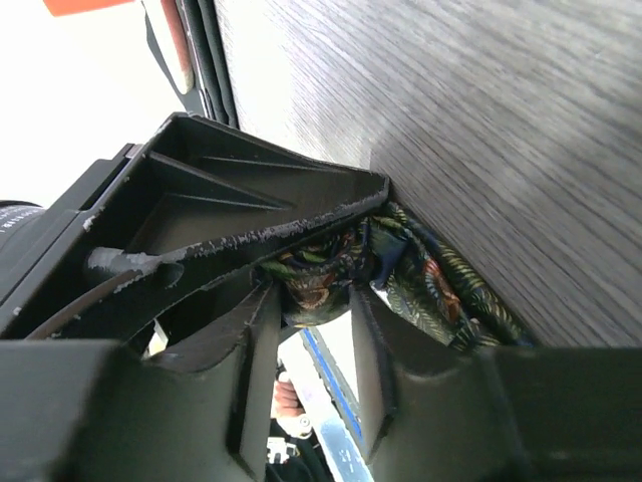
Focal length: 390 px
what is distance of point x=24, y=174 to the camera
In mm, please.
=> Roughly 753mm
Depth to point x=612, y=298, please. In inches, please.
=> Roughly 3.1in
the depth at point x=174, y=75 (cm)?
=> Roughly 51.3cm
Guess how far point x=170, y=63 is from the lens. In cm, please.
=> Roughly 50.7cm
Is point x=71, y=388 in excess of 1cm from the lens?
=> Yep
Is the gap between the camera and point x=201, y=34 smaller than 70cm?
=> Yep
